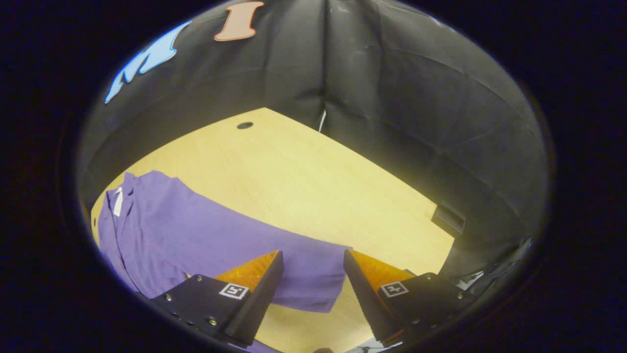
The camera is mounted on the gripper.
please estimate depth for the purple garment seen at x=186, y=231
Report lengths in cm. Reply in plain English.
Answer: The distance between the lens and the purple garment seen at x=186, y=231 is 16.3 centimeters.
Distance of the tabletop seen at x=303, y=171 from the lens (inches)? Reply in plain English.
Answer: In camera coordinates, the tabletop seen at x=303, y=171 has a depth of 10.6 inches.
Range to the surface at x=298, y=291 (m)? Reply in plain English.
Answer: The z-distance from the camera to the surface at x=298, y=291 is 0.127 meters.
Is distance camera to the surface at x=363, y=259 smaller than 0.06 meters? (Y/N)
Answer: N
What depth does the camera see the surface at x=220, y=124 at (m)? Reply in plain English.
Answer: The camera is separated from the surface at x=220, y=124 by 0.420 meters.
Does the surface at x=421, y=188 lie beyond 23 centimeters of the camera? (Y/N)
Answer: Y
